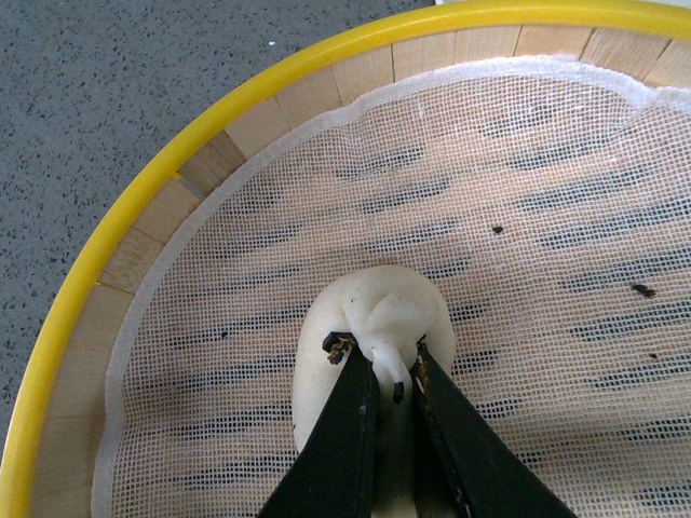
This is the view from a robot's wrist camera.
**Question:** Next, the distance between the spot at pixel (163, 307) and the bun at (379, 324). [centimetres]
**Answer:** roughly 7.3 cm

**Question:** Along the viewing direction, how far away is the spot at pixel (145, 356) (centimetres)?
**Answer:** roughly 12.6 cm

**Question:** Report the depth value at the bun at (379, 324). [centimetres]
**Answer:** roughly 9.0 cm

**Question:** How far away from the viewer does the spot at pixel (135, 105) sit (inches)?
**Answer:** roughly 8.2 in

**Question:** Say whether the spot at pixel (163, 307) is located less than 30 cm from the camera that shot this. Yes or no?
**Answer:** yes

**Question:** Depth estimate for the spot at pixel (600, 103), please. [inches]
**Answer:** roughly 4.9 in

